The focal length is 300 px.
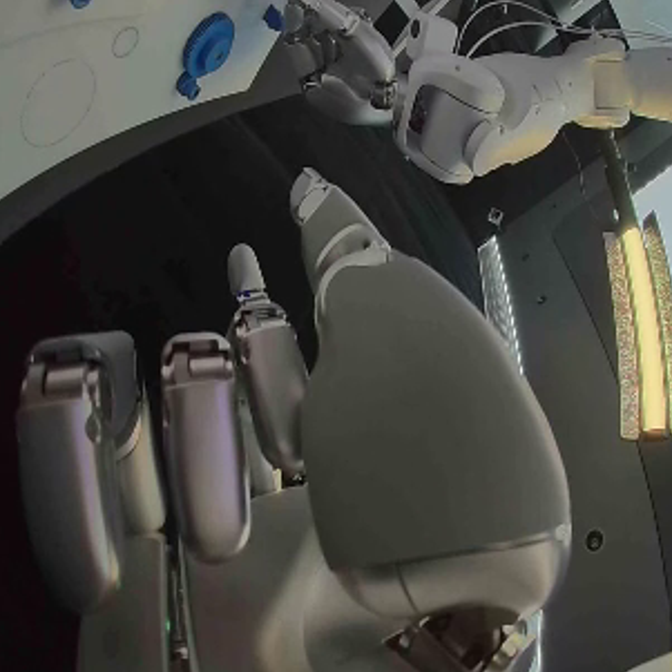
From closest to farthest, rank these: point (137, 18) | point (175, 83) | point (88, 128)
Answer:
point (137, 18)
point (88, 128)
point (175, 83)

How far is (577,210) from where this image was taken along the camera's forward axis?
1923 millimetres

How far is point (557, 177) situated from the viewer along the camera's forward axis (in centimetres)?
226.8

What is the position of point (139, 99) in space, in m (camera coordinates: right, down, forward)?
(-0.185, -0.174, 0.209)

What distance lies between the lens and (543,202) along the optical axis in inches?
93.04

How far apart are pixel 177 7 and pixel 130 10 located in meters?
0.048

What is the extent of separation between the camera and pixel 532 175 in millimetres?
2345

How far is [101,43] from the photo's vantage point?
5.06 inches

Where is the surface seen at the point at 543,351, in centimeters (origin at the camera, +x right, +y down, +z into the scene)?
(124.1, 9.4, 155.4)

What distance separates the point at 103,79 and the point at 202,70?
107 millimetres

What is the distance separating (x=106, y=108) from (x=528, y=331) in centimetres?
213.7

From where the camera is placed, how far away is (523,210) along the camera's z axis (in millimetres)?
2508

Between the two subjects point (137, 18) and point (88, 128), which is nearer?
point (137, 18)

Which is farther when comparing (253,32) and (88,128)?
(253,32)

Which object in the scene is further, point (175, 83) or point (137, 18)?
point (175, 83)

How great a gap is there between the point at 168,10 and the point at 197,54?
0.059 m

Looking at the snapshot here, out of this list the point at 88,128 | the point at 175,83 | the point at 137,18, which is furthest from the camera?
the point at 175,83

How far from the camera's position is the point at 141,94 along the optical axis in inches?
8.14

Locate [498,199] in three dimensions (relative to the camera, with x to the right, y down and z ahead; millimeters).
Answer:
(1588, -1033, 2539)

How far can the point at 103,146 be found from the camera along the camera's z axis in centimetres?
21.6

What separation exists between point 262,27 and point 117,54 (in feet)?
0.658

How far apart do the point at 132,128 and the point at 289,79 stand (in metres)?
0.355

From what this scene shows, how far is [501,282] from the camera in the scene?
7.371 feet
